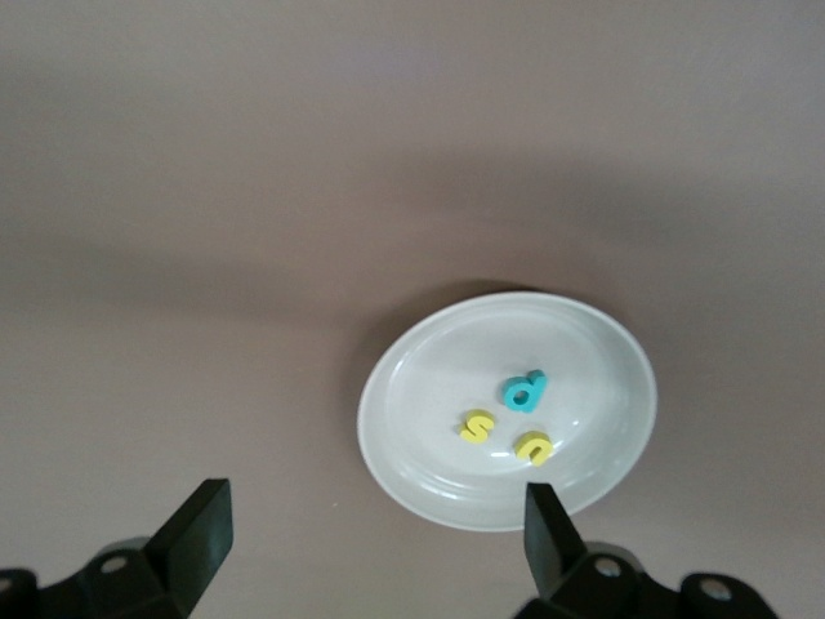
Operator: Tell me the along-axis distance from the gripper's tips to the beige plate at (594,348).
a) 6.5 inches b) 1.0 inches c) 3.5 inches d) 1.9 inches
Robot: a
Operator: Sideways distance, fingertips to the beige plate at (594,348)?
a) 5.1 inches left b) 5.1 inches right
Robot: b
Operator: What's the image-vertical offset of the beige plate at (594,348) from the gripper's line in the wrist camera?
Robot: 0.6 inches up
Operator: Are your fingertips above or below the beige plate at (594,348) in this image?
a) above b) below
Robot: b
